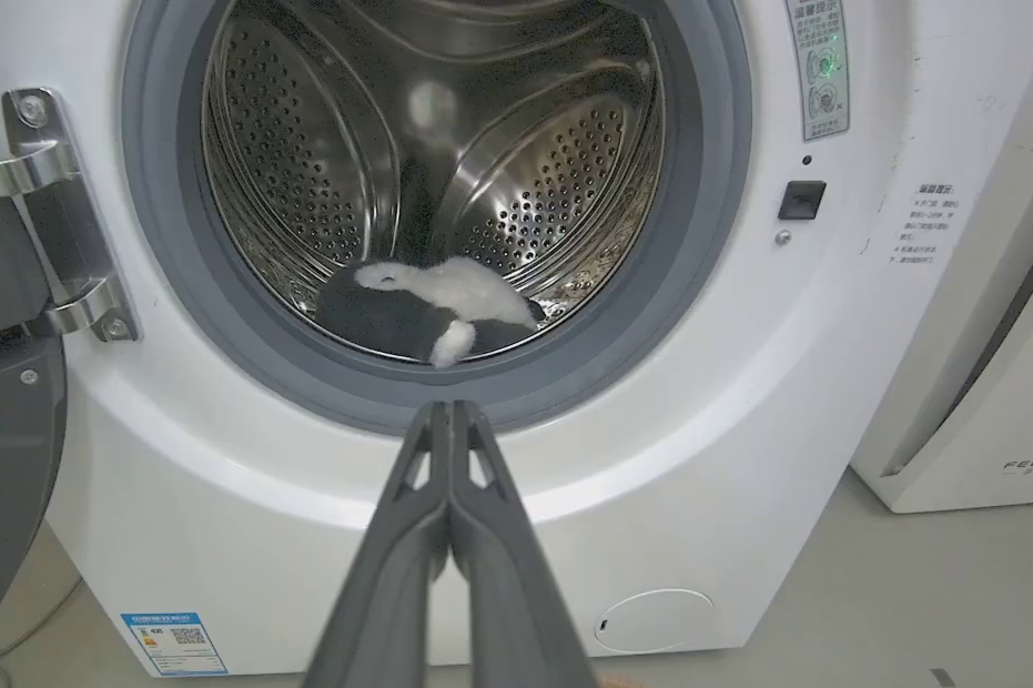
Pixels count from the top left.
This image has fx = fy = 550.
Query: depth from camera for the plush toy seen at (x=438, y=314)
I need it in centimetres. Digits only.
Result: 47.4
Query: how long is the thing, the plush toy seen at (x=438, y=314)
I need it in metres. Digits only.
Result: 0.188
